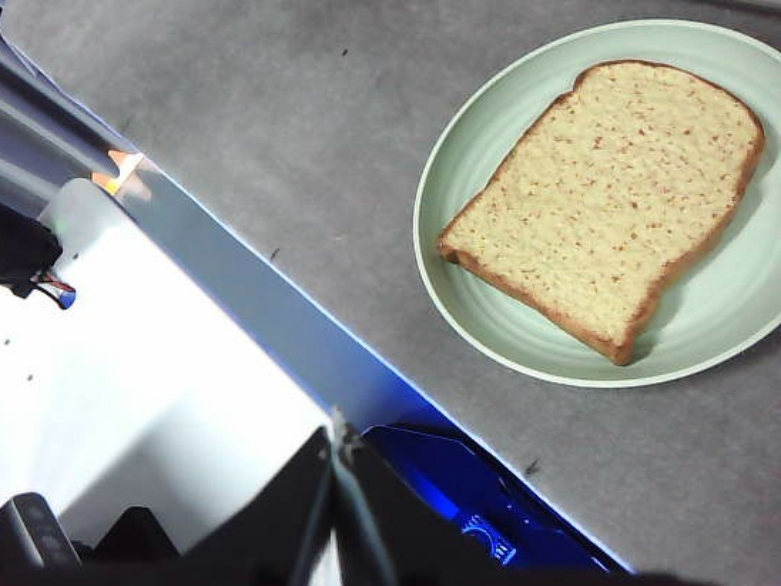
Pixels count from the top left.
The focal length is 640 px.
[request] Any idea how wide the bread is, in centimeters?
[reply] About 11.2 cm
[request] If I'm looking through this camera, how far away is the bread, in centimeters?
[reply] About 32.3 cm
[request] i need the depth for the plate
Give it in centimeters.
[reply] About 30.1 cm
